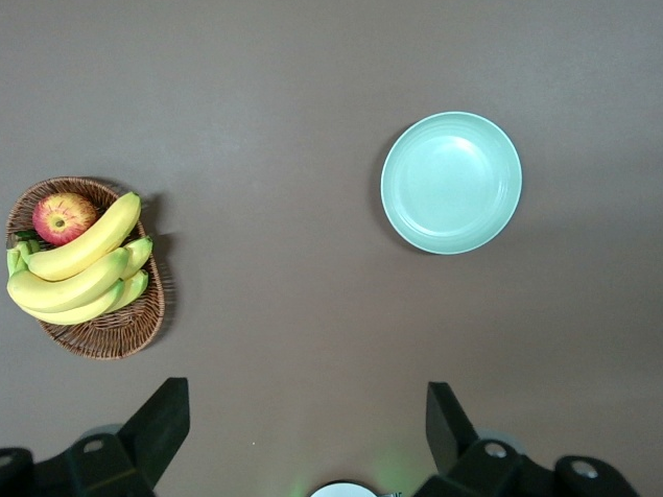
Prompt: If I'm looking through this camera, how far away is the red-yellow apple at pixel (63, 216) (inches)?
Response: 21.3 in

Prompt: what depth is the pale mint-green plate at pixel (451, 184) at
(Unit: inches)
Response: 23.1 in

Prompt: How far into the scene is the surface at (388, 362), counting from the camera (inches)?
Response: 25.6 in

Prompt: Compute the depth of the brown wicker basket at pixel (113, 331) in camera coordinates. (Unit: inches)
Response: 24.9 in

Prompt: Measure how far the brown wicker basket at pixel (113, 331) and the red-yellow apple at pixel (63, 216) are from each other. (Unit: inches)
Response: 7.7 in

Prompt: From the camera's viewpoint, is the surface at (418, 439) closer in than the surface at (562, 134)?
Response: no

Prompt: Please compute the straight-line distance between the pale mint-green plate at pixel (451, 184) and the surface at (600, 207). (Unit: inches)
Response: 9.0 in

